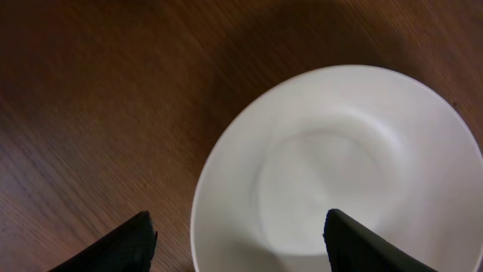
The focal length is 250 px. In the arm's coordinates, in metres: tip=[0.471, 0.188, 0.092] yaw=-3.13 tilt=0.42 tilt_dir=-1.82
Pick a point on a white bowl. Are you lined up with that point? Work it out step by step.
White bowl: at (351, 142)
Going straight down, the gripper lands at: (228, 177)
Offset right in the picture ≈ 0.103 m
Offset up in the picture ≈ 0.025 m
Picture right, in the arm's axes = (cos(yaw), sin(yaw)) = (cos(-3.13), sin(-3.13)) = (-1.000, -0.012)
Picture up, in the arm's axes = (-sin(yaw), cos(yaw)) = (0.012, -1.000)
Move = offset right × picture right + offset up × picture up = 0.103 × (-1.000, -0.012) + 0.025 × (0.012, -1.000) = (-0.103, -0.026) m
Goal = tip + move = (0.471, 0.188) + (-0.103, -0.026) = (0.368, 0.162) m
Length of the move = √((-0.103)² + (-0.026)²) = 0.106 m
Lined up (within 0.02 m)? 0.106 ≥ 0.02, so no
